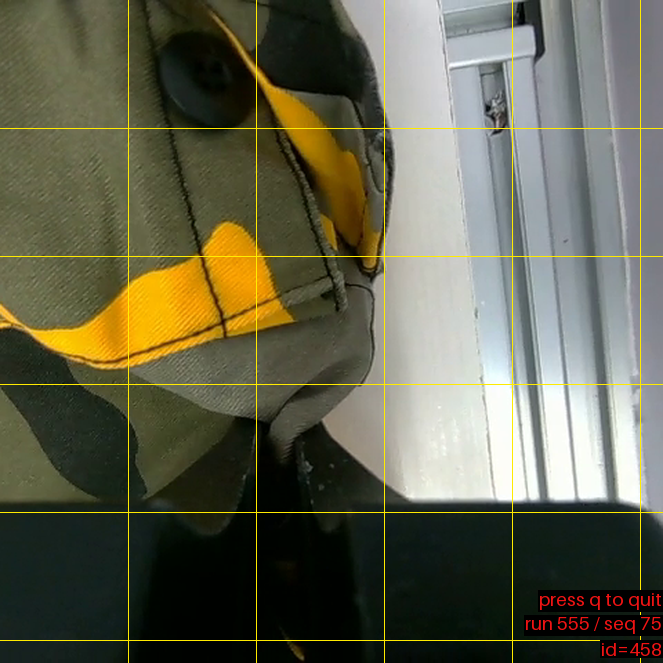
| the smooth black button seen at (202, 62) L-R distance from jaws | Left 12 mm. |
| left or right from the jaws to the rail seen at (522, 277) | Right. |
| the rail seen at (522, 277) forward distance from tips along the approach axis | 51 mm. |
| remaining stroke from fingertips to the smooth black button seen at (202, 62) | 13 mm. |
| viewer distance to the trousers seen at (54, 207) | 92 mm. |
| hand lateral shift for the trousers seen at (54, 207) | Left 38 mm. |
